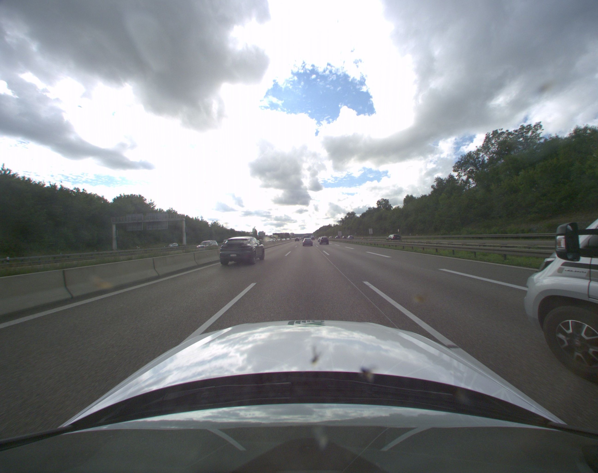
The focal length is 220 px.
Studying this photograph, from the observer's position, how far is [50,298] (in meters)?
5.58

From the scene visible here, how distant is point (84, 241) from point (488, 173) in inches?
3313

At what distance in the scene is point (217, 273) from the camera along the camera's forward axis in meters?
10.3

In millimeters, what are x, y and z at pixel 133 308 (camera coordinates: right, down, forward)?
(-3853, 1636, 5073)

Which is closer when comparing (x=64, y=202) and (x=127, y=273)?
(x=127, y=273)

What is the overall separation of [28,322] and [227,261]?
21.9 ft

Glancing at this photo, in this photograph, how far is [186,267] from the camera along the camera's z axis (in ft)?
38.9

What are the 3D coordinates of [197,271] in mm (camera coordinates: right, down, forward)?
(-5161, 1744, 10883)

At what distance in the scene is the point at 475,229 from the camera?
111 ft

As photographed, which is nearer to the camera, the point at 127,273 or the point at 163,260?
the point at 127,273

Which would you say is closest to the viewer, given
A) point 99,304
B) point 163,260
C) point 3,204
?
point 99,304

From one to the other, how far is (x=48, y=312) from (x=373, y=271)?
31.1 ft

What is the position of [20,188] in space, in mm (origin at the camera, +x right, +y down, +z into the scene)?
(-49664, -8102, 39282)

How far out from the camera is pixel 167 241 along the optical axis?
78.5 m

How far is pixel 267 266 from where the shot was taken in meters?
11.8

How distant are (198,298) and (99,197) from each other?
290ft

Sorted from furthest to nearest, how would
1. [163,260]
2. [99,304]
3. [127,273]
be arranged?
[163,260] → [127,273] → [99,304]

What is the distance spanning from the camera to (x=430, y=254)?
15.6 m

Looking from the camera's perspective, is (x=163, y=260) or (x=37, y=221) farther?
(x=37, y=221)

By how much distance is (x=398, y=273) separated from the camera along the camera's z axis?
857cm

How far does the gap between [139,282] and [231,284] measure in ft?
12.5

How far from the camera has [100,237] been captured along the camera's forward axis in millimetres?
51495

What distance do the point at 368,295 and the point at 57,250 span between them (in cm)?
6209
